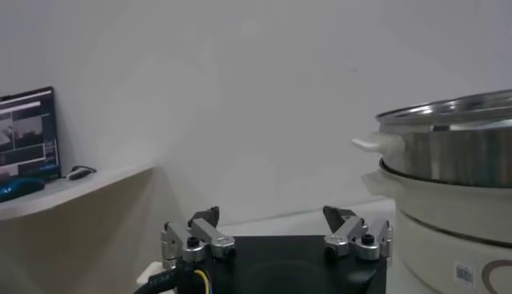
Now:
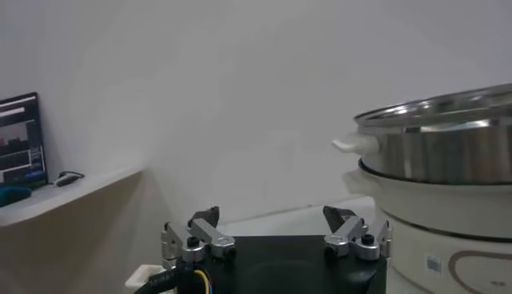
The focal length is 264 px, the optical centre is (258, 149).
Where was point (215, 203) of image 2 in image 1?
[226, 202]
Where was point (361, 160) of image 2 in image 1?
[382, 160]
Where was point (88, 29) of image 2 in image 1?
[104, 24]
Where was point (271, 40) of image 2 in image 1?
[287, 37]
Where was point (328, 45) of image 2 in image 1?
[345, 44]
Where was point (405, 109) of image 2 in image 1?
[431, 109]
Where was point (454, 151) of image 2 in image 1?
[490, 151]
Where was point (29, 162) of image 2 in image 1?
[43, 156]
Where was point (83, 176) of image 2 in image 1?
[95, 170]
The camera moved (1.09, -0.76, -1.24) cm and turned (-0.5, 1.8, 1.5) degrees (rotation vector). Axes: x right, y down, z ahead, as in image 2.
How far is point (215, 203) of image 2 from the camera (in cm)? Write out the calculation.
In image 1: (226, 202)
Lens distortion: small
With the camera's turn undone = (226, 202) rotated by (0.5, -1.8, -1.5) degrees = (219, 201)
Disparity in x = 219 − 215 = 4 px, too small to triangulate
Depth ≈ 69.2 cm
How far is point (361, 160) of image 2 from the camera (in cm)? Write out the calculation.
In image 1: (382, 160)
Lens distortion: small
With the camera's turn undone = (382, 160) rotated by (0.5, -1.8, -1.5) degrees = (372, 154)
Disparity in x = 372 − 361 = 11 px
Pixels from centre = 372 − 258 = 114 px
Depth = (focal length × move right − pixels from centre × move ahead) ÷ disparity = (264 × 1.09 − 114 × (-1.24)) ÷ 11 = (287.76 − (-141.36)) ÷ 11 = 429.12 ÷ 11 = 39.0 cm
